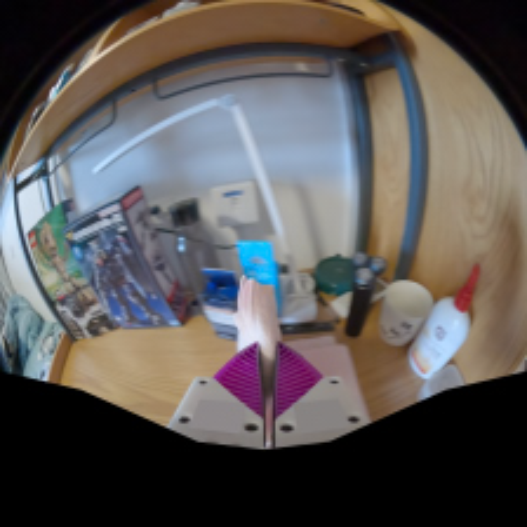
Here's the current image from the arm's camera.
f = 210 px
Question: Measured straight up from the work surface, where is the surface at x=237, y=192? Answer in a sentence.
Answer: Its height is 23.5 cm.

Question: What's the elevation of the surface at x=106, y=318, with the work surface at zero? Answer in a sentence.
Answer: Its height is 4.7 cm.

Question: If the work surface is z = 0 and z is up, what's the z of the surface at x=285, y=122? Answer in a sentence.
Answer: Its height is 37.1 cm.

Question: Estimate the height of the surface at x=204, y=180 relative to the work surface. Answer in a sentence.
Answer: It's 26.8 cm up.

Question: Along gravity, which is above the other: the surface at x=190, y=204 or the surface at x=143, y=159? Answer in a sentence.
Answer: The surface at x=143, y=159 is higher.

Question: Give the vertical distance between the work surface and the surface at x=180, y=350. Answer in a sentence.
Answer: It's 0.0 cm up.

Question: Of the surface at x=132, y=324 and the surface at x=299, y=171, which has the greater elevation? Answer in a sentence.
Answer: It's the surface at x=299, y=171.

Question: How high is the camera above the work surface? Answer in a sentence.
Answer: It's 32.8 cm up.

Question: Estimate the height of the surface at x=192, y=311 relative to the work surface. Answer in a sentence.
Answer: It's 0.0 cm up.

